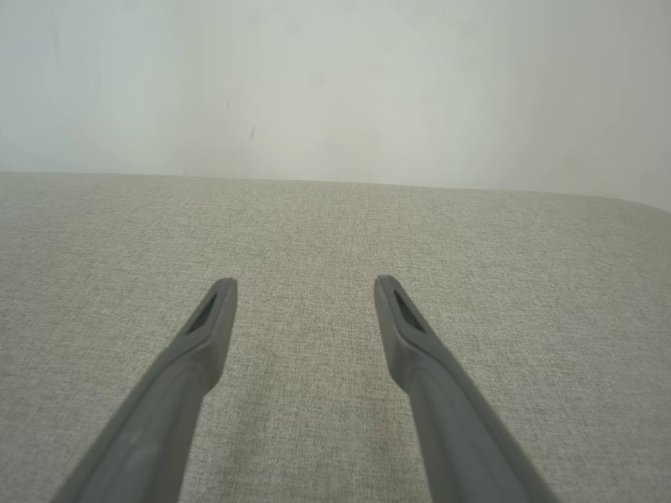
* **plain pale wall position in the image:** (317, 84)
